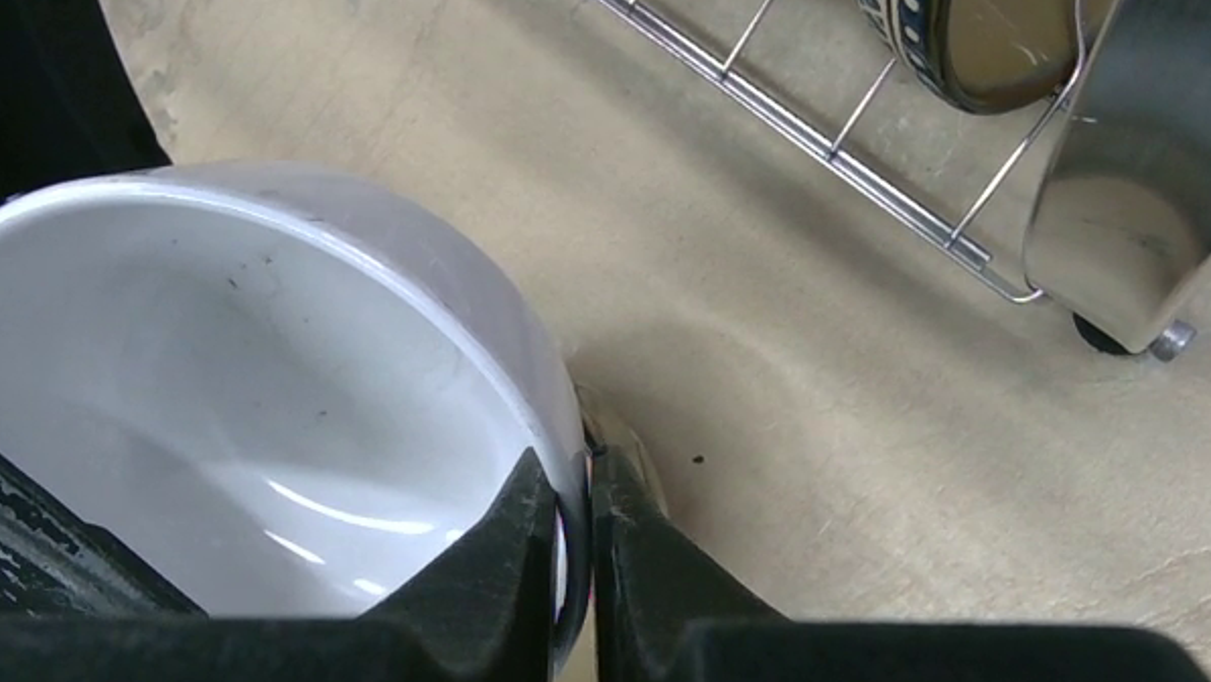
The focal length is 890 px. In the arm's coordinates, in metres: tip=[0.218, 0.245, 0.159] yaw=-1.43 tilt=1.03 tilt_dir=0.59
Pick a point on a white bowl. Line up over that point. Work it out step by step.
White bowl: at (224, 339)
Where the gripper would land: (862, 413)
Error right in the picture: about -0.058 m
Error up in the picture: about 0.020 m
Picture right, in the arm's axes = (cos(yaw), sin(yaw)) = (cos(-1.43), sin(-1.43)) = (0.140, -0.990)
Picture up, in the arm's axes = (-sin(yaw), cos(yaw)) = (0.990, 0.140)
Move = error right * picture right + error up * picture up = -0.058 * (0.140, -0.990) + 0.020 * (0.990, 0.140) = (0.012, 0.060) m
New position = tip + move = (0.218, 0.245) + (0.012, 0.060) = (0.230, 0.305) m
Distance to move = sqrt(0.012^2 + 0.060^2) = 0.061 m
Lined up to begin with (within 0.02 m)? 0.061 >= 0.02, so no
